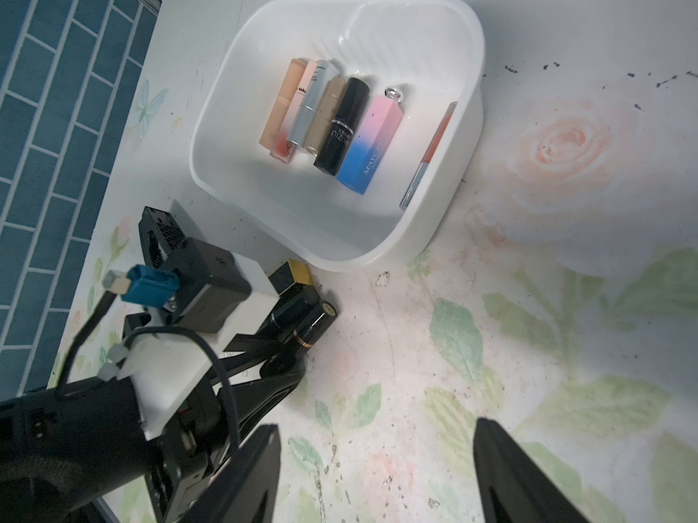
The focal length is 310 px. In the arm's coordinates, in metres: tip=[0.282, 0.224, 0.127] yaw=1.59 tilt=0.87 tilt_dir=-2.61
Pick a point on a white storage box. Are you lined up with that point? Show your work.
White storage box: pixel (405, 41)
Where the gripper would land, going straight down: (463, 392)
Gap right in the picture ≈ -0.015 m
Gap up in the picture ≈ 0.224 m
Picture right, in the arm's axes = (cos(yaw), sin(yaw)) = (cos(1.59), sin(1.59)) = (-0.019, 1.000)
Picture up, in the arm's axes = (-sin(yaw), cos(yaw)) = (-1.000, -0.019)
Move = gap right * picture right + gap up * picture up = -0.015 * (-0.019, 1.000) + 0.224 * (-1.000, -0.019) = (-0.224, -0.019) m
Goal = tip + move = (0.282, 0.224) + (-0.224, -0.019) = (0.058, 0.205) m
Distance to move = sqrt((-0.224)^2 + (-0.019)^2) = 0.225 m
Lined up (within 0.02 m)? 0.225 >= 0.02, so no
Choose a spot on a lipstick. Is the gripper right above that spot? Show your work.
Lipstick: pixel (329, 159)
Where the gripper would land, going straight down: (463, 392)
Gap right in the picture ≈ -0.093 m
Gap up in the picture ≈ 0.167 m
Picture right, in the arm's axes = (cos(yaw), sin(yaw)) = (cos(1.59), sin(1.59)) = (-0.019, 1.000)
Picture up, in the arm's axes = (-sin(yaw), cos(yaw)) = (-1.000, -0.019)
Move = gap right * picture right + gap up * picture up = -0.093 * (-0.019, 1.000) + 0.167 * (-1.000, -0.019) = (-0.165, -0.096) m
Goal = tip + move = (0.282, 0.224) + (-0.165, -0.096) = (0.117, 0.128) m
Distance to move = sqrt((-0.165)^2 + (-0.096)^2) = 0.191 m
Lined up (within 0.02 m)? 0.191 >= 0.02, so no
